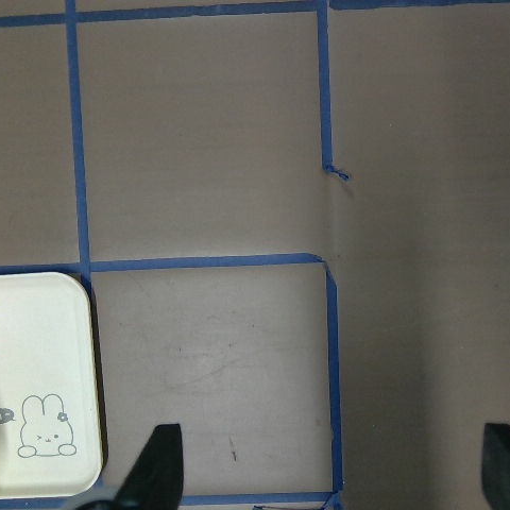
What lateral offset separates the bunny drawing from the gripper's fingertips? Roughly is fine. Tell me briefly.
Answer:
For the bunny drawing: 27 cm to the left.
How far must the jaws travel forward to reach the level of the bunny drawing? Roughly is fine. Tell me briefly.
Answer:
About 31 cm along the axis.
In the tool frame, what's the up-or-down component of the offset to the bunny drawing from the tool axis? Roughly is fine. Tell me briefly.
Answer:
Moving 16 cm down aligns it.
